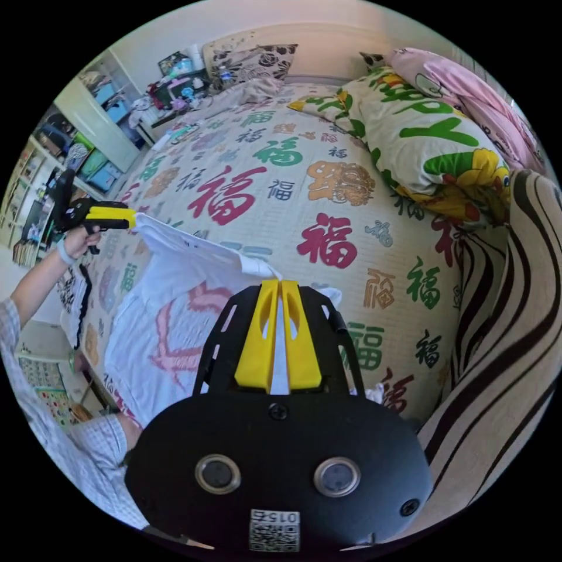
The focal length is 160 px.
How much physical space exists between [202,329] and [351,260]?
0.35 metres

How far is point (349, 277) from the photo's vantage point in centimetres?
32.2

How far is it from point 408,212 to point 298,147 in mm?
392

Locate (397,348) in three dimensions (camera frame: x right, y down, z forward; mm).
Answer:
(240, 131, 281)

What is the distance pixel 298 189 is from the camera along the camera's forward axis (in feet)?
1.25

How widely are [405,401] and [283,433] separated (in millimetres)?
410

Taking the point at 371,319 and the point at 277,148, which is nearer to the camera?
the point at 371,319

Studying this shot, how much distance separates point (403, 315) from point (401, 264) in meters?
0.12

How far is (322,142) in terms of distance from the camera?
42.2 cm

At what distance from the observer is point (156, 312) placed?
35.4cm

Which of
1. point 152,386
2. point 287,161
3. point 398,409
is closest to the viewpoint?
point 398,409

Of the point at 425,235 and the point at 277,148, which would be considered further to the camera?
the point at 277,148

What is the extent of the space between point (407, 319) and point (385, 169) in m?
0.38

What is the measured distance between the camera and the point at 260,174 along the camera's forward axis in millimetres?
406

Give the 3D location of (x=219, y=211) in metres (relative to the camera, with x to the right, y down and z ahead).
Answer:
(-0.167, -0.198, 0.392)

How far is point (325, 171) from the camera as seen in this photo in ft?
1.27

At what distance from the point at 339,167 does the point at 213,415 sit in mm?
550

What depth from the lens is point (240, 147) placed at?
1.508 ft

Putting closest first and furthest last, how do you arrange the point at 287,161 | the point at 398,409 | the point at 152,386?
the point at 398,409 < the point at 152,386 < the point at 287,161

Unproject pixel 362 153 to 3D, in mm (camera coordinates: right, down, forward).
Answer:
(260, -431, 397)

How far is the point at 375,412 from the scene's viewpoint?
0.136 ft

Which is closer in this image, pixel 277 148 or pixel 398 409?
pixel 398 409

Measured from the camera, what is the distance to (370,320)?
11.81 inches
